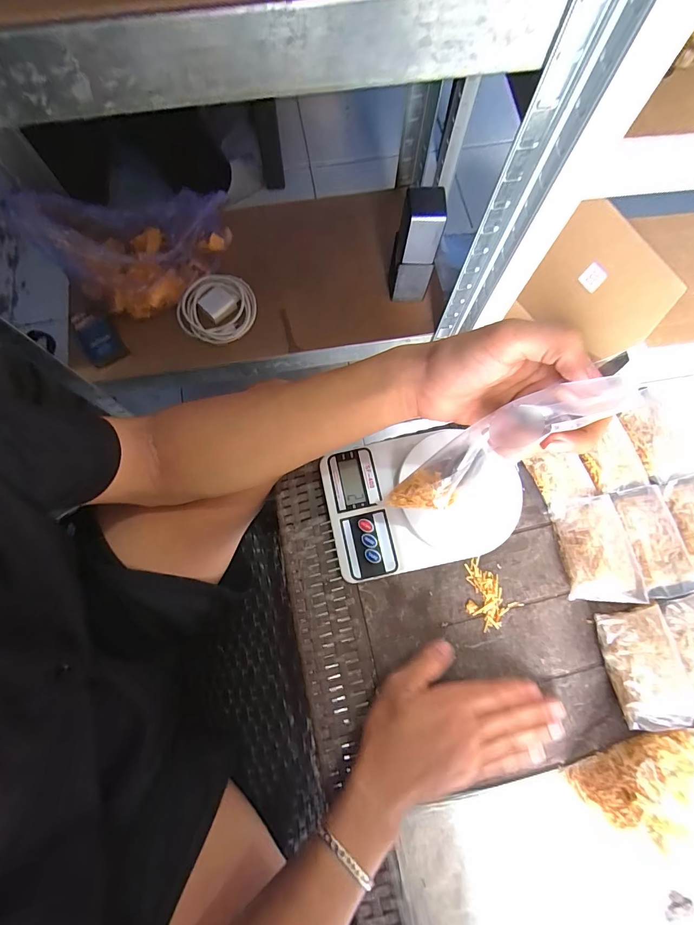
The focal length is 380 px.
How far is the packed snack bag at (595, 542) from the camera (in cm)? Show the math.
Edges: (584, 499), (613, 603)
Physical size ≈ 10.4 cm
Apparent size = √((613 − 584)² + (603 − 499)²) = 108 px
Depth = focal length × physical size / apparent size = 380 × 10.4 / 108 = 36.6 cm
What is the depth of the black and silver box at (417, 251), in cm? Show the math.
Edges: (431, 186), (402, 302)
Physical size ≈ 17.1 cm
Apparent size = √((431 − 402)² + (302 − 186)²) = 120 px
Depth = focal length × physical size / apparent size = 380 × 17.1 / 120 = 54.2 cm
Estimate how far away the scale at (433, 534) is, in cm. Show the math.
Edges: (329, 521), (521, 478)
Physical size ≈ 19.0 cm
Apparent size = √((521 − 329)² + (521 − 478)²) = 197 px
Depth = focal length × physical size / apparent size = 380 × 19.0 / 197 = 36.6 cm
